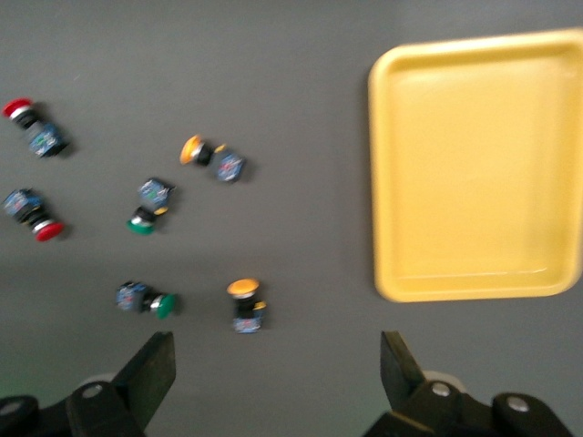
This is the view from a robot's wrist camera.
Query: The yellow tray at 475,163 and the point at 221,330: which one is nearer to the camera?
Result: the yellow tray at 475,163
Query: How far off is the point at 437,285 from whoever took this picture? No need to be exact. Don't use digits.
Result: four hundred ninety-eight millimetres
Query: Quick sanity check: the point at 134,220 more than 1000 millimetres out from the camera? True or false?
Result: false
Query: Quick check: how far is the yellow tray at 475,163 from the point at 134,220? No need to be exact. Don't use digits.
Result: four hundred seventy-five millimetres
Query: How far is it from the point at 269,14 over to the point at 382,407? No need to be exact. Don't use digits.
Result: six hundred twelve millimetres
